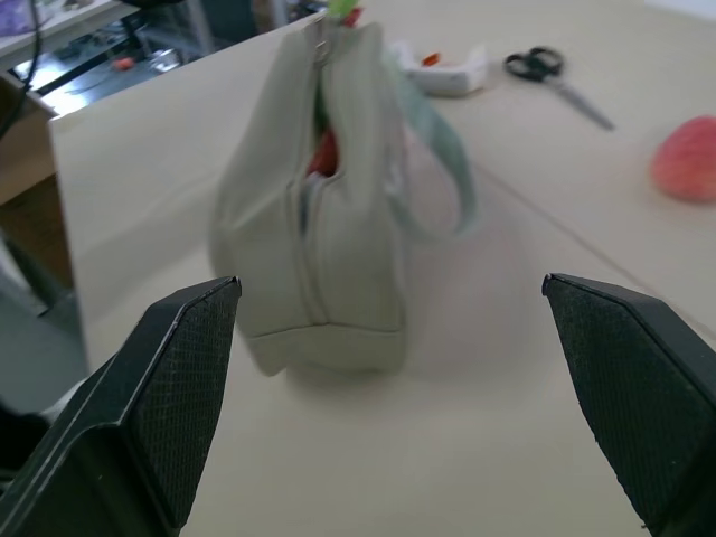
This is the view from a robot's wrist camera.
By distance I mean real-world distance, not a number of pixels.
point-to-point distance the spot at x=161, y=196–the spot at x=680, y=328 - 51.1 cm
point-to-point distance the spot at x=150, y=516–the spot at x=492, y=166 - 42.5 cm
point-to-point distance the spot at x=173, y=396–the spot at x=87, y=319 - 39.2 cm
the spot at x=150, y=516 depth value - 6.2 cm
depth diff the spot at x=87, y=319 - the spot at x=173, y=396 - 32.8 cm
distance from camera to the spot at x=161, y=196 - 49.5 cm
